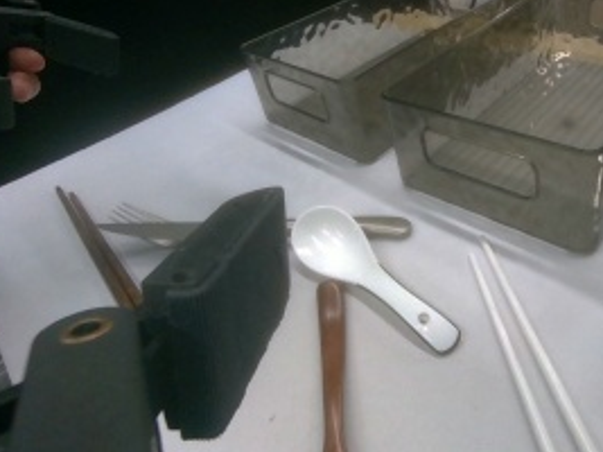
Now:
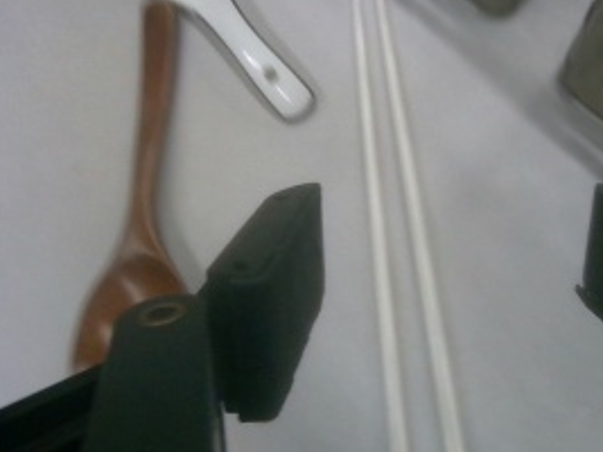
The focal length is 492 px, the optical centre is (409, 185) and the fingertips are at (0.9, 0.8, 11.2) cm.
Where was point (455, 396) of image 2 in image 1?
out of view
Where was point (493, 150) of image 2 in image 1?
out of view
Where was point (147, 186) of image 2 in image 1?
[337, 417]
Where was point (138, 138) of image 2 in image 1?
[323, 382]
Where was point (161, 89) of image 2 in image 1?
[337, 341]
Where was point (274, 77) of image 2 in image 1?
[426, 320]
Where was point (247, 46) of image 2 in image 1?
[402, 301]
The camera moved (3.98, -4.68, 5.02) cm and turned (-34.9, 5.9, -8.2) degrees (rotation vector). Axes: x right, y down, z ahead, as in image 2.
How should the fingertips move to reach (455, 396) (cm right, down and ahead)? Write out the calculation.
In image 1: out of view, so can't triangulate
Depth by eye ≈ 17.9 cm
Right of the camera = (x − centre x) × depth / focal length = (455 − 409) × 17.9 / 492 = 1.7 cm
Down from the camera = (y − centre y) × depth / focal length = (396 − 185) × 17.9 / 492 = 7.7 cm
Offset = (right, down, depth) − fingertips = (1.7, 7.7, 17.9) − (0.9, 0.8, 11.2) = (0.8, 6.9, 6.7) cm
Between the fingers? no
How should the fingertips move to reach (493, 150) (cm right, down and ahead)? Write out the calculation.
In image 1: out of view, so can't triangulate
Depth by eye ≈ 20.8 cm
Right of the camera = (x − centre x) × depth / focal length = (493 − 409) × 20.8 / 492 = 3.6 cm
Down from the camera = (y − centre y) × depth / focal length = (150 − 185) × 20.8 / 492 = -1.5 cm
Offset = (right, down, depth) − fingertips = (3.6, -1.5, 20.8) − (0.9, 0.8, 11.2) = (2.7, -2.3, 9.6) cm
Between the fingers? no
